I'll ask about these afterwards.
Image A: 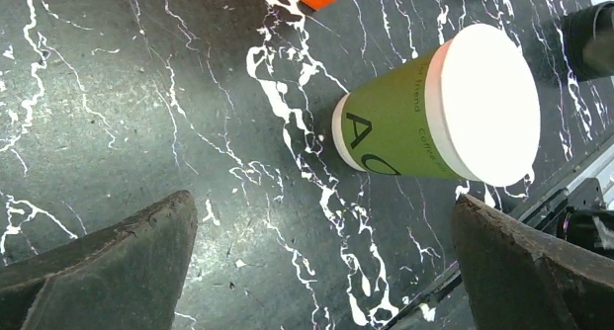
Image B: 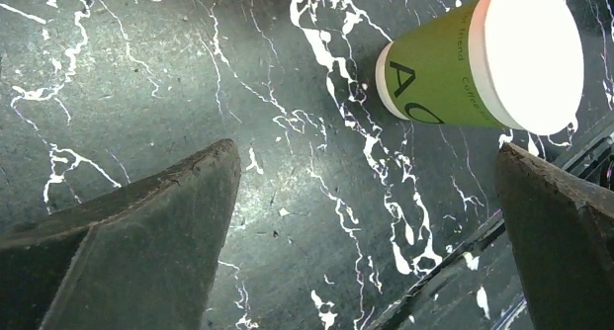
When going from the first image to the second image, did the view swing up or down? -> down
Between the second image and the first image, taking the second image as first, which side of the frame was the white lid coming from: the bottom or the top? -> the top
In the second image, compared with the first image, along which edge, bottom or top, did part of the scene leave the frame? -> top
